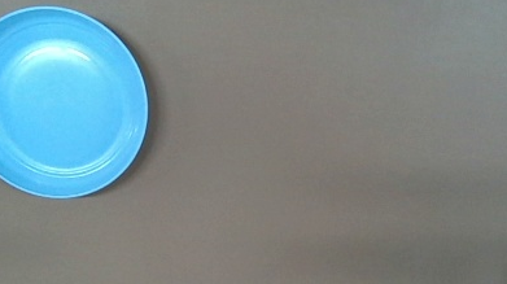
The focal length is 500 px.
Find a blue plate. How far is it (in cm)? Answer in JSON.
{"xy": [51, 88], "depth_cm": 53.2}
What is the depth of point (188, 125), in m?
0.55
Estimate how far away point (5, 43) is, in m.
0.52
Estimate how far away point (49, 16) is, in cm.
50.6
